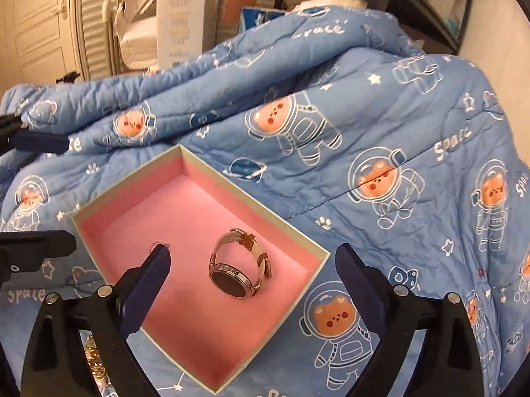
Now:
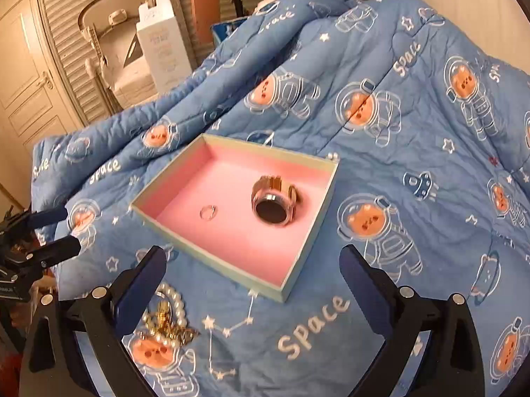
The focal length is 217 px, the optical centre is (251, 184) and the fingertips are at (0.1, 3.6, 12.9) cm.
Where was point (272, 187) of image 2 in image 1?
[241, 243]
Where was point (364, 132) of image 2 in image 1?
[370, 207]
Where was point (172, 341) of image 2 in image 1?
[97, 380]
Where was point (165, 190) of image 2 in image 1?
[122, 202]
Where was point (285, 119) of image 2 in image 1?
[286, 157]
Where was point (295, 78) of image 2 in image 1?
[318, 116]
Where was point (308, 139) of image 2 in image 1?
[303, 190]
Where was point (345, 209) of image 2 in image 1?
[316, 297]
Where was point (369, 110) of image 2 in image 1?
[387, 184]
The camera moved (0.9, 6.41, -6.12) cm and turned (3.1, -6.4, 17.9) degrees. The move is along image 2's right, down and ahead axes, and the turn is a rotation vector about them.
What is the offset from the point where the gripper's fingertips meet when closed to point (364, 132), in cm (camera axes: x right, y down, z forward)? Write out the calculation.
Match in image 1: (370, 207)
Lens distortion: too large to triangulate
Estimated depth ≈ 27.3 cm
Right of the camera ≈ 16.1 cm
Down from the camera ≈ -7.4 cm
From the fingertips = (right, down, depth) − fingertips = (16.1, -7.4, 27.3) − (0.1, 3.6, 12.9) = (16.0, -11.0, 14.4) cm
If I closed now, would that point be between the fingertips? no
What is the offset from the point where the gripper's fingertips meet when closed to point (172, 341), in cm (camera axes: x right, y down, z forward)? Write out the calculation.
Match in image 1: (97, 380)
Lens distortion: too large to triangulate
Estimated depth ≈ 15.3 cm
Right of the camera ≈ -7.4 cm
Down from the camera ≈ 14.7 cm
From the fingertips = (right, down, depth) − fingertips = (-7.4, 14.7, 15.3) − (0.1, 3.6, 12.9) = (-7.5, 11.1, 2.4) cm
If I closed now, would that point be between the fingertips? no
